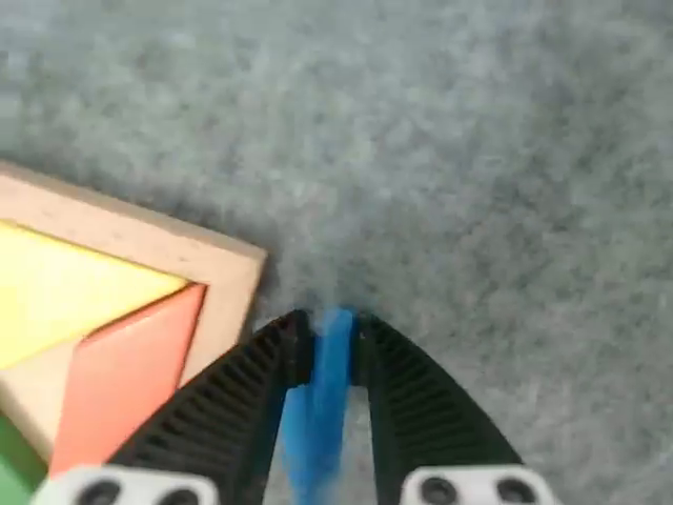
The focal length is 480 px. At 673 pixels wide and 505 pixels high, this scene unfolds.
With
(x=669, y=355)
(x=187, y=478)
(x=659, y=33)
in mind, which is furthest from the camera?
(x=669, y=355)

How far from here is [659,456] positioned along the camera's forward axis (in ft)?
0.434

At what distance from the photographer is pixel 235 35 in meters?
0.098

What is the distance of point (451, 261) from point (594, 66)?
0.050 meters

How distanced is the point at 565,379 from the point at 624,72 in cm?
7.5

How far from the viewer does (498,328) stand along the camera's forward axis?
0.120 m

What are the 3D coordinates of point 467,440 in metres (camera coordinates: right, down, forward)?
(0.024, 0.034, 0.085)

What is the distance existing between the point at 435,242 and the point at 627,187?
44mm

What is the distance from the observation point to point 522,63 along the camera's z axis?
99 millimetres

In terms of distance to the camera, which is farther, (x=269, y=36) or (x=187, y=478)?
(x=269, y=36)

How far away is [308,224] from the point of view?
0.111 m

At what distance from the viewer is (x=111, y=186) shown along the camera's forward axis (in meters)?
0.108

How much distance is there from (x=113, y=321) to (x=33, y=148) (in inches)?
1.65

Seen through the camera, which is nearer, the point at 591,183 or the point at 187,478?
the point at 187,478

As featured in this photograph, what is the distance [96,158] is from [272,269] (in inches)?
1.82

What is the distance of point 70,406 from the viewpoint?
11.7 cm

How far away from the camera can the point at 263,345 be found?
0.112 meters

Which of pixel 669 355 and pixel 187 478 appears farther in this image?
pixel 669 355

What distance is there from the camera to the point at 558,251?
11.3 centimetres

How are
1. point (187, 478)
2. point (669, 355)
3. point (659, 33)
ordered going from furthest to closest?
1. point (669, 355)
2. point (659, 33)
3. point (187, 478)

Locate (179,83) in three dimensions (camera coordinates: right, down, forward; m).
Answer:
(-0.032, -0.034, 0.101)

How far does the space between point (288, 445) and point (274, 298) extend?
0.041 m

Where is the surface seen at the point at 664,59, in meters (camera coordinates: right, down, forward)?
(0.069, -0.039, 0.099)
